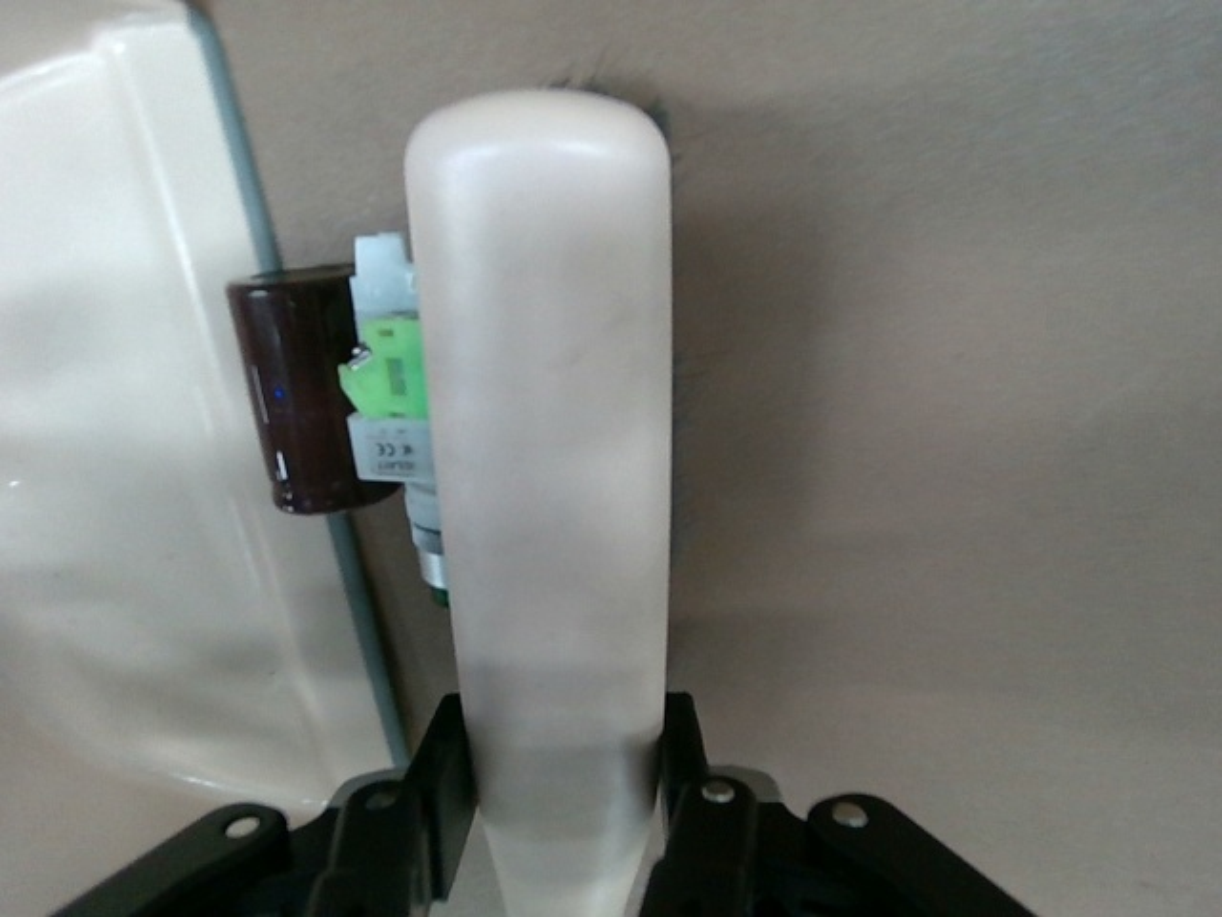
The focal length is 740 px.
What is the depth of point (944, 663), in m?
0.17
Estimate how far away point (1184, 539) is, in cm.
15.1
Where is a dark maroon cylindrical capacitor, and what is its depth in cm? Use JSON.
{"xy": [294, 325], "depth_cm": 15.1}
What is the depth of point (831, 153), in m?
0.14
